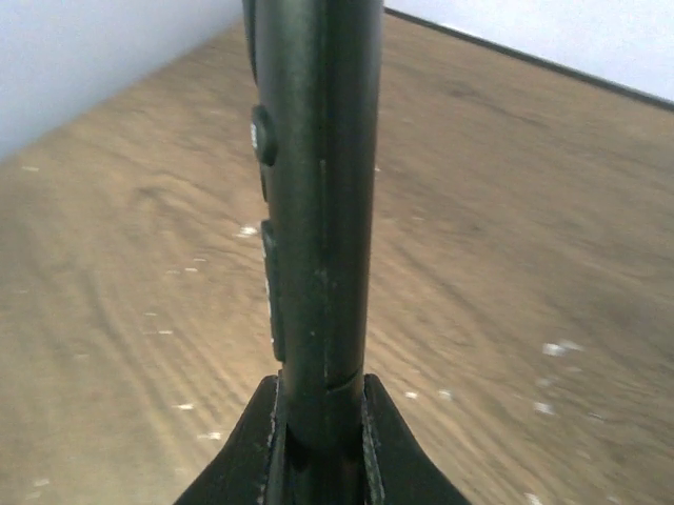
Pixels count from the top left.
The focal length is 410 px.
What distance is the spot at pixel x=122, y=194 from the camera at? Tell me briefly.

Relative to the camera, the spot at pixel x=122, y=194 sits at a depth of 45.1 cm.

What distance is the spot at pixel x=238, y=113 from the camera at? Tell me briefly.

Relative to the camera, the spot at pixel x=238, y=113 sits at a depth of 50.3 cm.

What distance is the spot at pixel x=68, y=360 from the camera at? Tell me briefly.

Relative to the camera, the spot at pixel x=68, y=360 sits at a depth of 34.2 cm.

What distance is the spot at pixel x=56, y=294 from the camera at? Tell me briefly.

Relative to the camera, the spot at pixel x=56, y=294 sits at a depth of 38.5 cm.

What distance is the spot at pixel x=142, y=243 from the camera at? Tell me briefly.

Relative to the camera, the spot at pixel x=142, y=243 sits at a depth of 40.5 cm.

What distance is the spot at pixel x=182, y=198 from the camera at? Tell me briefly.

Relative to the camera, the spot at pixel x=182, y=198 sits at a depth of 43.2 cm.

